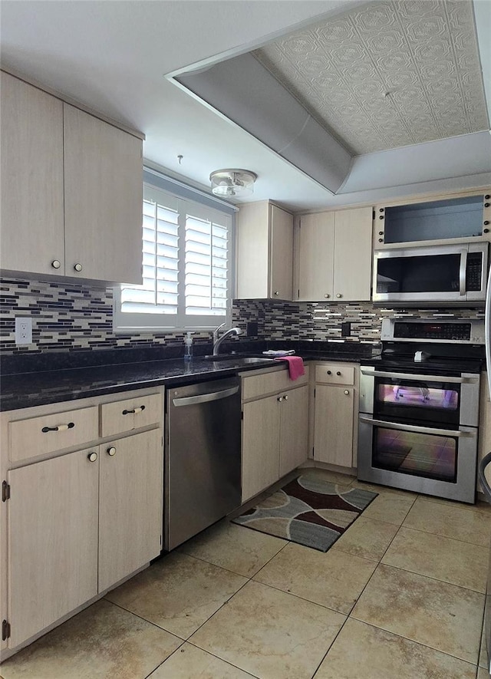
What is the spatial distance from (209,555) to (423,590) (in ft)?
3.29

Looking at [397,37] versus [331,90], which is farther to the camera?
[331,90]

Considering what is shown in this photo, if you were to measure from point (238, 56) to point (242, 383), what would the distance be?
63.9 inches

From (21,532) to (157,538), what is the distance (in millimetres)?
706

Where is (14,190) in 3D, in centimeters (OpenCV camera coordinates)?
(-90, -58, 170)

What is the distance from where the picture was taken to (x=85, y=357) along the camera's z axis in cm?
236

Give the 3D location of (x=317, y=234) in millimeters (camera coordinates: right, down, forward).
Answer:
(608, -890, 3703)

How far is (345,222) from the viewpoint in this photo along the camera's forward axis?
3.57 metres

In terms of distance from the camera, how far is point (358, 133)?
251cm

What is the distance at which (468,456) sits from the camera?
9.27 feet

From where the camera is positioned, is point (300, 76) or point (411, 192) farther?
point (411, 192)

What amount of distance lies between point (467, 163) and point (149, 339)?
226 cm

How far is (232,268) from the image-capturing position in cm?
358

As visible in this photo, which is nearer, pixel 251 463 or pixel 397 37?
pixel 397 37

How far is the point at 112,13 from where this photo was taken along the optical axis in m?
1.39

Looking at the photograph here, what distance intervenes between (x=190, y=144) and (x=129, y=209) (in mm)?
538

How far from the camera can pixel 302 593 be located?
1.91 metres

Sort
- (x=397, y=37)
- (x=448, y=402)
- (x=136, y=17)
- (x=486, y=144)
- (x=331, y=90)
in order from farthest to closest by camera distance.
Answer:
(x=448, y=402) > (x=486, y=144) > (x=331, y=90) > (x=397, y=37) > (x=136, y=17)

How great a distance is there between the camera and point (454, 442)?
288 cm

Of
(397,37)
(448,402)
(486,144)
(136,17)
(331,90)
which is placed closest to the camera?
(136,17)

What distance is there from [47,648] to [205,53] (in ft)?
7.26

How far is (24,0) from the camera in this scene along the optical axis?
4.34 ft

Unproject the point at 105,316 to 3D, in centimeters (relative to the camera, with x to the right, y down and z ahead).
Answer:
(-81, -13, 253)
